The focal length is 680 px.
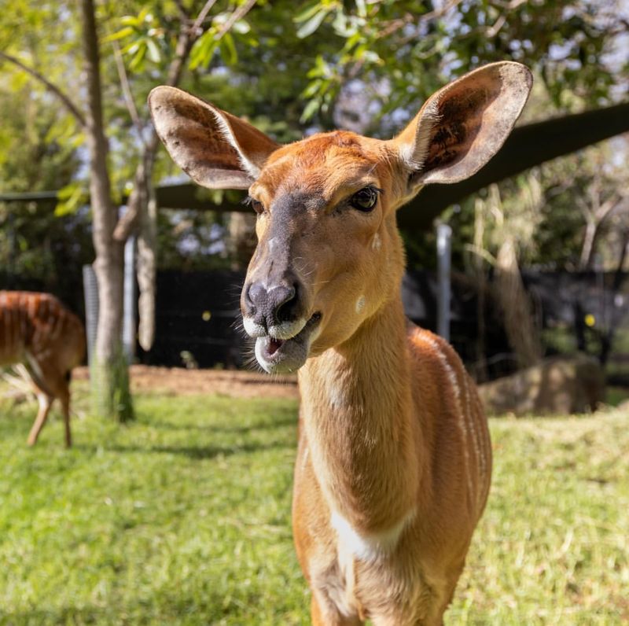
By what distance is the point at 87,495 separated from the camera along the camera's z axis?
15.7ft

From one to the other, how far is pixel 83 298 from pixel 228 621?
10.4 m

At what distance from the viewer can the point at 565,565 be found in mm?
3697

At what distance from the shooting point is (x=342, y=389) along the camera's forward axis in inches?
77.4

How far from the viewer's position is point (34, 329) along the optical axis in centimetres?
647

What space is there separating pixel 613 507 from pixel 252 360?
11.9 ft

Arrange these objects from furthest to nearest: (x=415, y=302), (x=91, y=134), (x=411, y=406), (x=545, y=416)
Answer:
(x=415, y=302) → (x=545, y=416) → (x=91, y=134) → (x=411, y=406)

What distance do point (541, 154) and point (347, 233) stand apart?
476cm

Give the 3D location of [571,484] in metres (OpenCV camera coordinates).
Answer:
(1.90, 1.27, 5.06)

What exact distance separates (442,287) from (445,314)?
374 mm

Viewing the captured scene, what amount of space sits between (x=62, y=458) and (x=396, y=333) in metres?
4.34

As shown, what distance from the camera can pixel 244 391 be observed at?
8656 mm

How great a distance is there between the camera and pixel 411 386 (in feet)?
7.44

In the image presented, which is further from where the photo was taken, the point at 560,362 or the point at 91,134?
the point at 560,362

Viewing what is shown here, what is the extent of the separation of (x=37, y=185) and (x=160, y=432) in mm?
10668

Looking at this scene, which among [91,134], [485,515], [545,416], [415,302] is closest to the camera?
[485,515]

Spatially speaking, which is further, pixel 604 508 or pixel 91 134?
pixel 91 134

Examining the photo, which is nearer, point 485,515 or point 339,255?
point 339,255

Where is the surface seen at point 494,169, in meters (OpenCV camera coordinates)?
(1.59, -1.27, 6.05)

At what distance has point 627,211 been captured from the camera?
1797cm

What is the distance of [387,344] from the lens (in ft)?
6.66

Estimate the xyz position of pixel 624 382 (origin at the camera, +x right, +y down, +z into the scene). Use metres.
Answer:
(4.77, 1.07, 10.52)

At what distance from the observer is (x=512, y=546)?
3.94m
